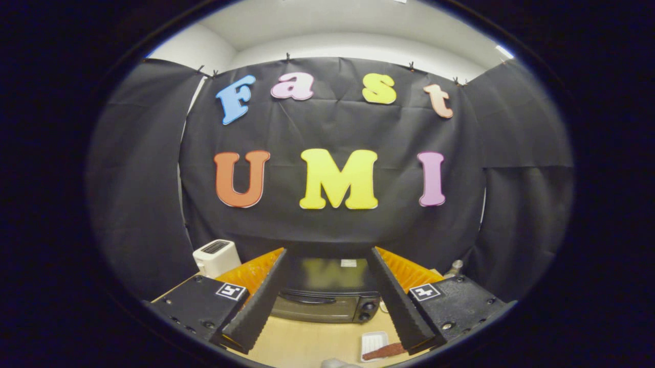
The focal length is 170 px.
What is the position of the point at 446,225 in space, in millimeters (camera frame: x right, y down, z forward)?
(615, 236, 705)

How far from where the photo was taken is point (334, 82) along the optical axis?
710 millimetres

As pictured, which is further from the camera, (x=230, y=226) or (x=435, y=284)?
(x=230, y=226)

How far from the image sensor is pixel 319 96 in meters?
0.720

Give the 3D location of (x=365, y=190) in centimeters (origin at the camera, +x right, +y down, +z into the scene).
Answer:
(15.1, 1.8, 73.7)

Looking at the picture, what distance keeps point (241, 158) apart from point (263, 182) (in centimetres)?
19.2

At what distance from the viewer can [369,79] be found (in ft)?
2.298

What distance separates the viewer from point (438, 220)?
2.324ft

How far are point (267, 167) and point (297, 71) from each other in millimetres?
674

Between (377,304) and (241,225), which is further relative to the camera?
(241,225)

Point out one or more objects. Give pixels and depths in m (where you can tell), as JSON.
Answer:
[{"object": "oven", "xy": [327, 299], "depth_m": 0.300}, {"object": "toaster", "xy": [217, 256], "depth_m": 0.462}, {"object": "small white tray", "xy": [372, 339]}]

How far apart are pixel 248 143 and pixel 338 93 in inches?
21.29

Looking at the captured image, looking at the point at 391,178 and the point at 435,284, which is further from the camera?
the point at 391,178

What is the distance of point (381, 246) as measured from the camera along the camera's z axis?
712mm

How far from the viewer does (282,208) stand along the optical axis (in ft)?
2.377

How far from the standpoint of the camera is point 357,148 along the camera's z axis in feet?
2.428

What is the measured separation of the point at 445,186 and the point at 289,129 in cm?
85.7

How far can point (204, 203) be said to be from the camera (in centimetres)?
68.6
